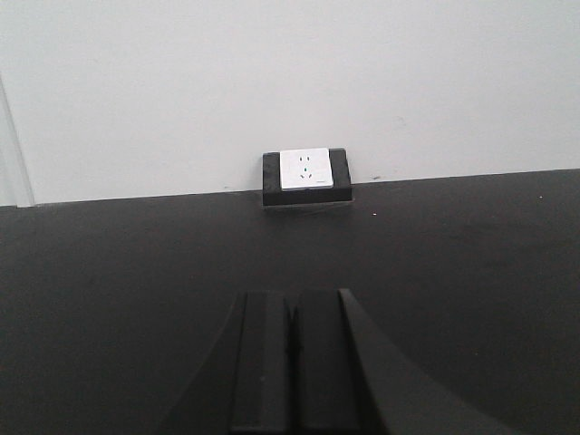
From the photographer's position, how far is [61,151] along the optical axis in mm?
801

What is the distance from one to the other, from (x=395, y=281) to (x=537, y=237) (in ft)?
0.670

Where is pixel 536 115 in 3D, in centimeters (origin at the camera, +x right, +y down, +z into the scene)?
(42.6, -15.0, 78.6)

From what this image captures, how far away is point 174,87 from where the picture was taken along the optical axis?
76.2 cm

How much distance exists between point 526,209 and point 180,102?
564 millimetres

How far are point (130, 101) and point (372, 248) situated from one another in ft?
1.606

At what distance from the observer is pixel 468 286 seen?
460mm

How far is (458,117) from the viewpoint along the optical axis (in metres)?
0.787

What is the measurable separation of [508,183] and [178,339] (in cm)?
55.5

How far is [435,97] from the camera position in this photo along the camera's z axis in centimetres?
77.4

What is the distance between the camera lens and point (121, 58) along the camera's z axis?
74.5 centimetres

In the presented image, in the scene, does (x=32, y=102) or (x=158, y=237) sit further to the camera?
(x=32, y=102)

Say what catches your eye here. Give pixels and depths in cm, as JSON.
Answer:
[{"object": "wall socket", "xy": [305, 171], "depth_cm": 73.7}]

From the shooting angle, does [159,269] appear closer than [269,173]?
Yes

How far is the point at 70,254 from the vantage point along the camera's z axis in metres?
0.599

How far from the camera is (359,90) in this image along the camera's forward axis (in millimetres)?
768

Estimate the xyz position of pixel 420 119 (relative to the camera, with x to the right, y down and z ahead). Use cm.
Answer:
(22.7, -14.5, 78.7)

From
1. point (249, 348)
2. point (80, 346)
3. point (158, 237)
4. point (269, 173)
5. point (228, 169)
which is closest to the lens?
point (249, 348)
